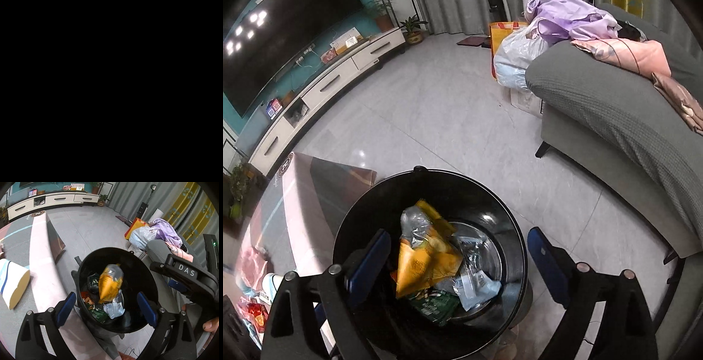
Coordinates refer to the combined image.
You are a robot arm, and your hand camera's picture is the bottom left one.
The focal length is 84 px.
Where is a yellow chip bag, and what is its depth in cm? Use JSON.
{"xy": [109, 287], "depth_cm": 22.3}
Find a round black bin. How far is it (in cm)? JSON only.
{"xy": [145, 269], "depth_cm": 24.9}
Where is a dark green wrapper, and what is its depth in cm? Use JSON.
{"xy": [93, 283], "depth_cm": 28.2}
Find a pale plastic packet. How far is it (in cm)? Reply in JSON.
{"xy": [114, 307], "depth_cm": 27.8}
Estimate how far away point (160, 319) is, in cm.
5.2
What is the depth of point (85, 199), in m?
1.297
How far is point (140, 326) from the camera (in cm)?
14.8
